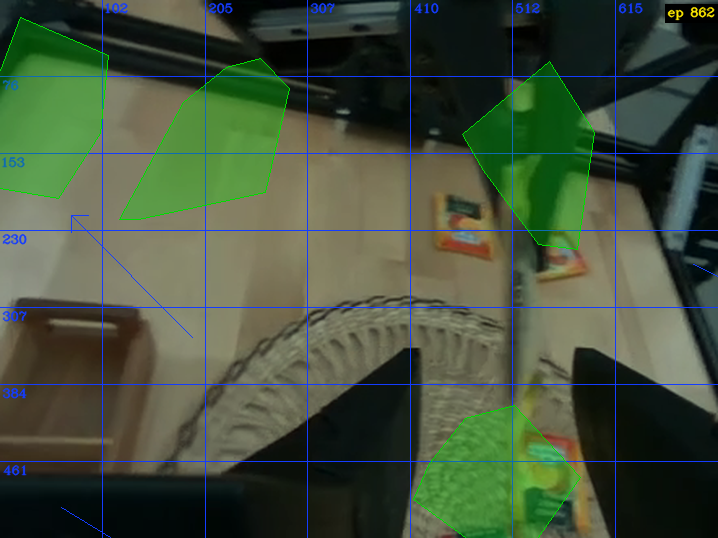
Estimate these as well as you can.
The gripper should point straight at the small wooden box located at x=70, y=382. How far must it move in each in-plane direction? Left 25.4 centimetres / down 12.8 centimetres
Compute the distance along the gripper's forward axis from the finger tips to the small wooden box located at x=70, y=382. 20.8 centimetres
